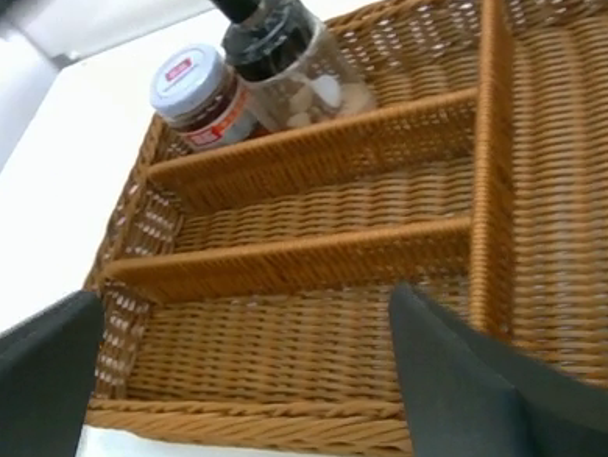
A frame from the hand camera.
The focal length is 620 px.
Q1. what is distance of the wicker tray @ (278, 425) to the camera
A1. Approx. 11.0 inches

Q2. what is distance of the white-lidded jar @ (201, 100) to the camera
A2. Approx. 16.1 inches

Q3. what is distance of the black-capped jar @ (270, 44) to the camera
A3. Approx. 14.4 inches

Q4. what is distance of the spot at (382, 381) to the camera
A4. Approx. 12.9 inches

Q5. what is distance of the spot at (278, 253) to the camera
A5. Approx. 13.7 inches

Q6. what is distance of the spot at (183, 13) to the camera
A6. Approx. 30.3 inches

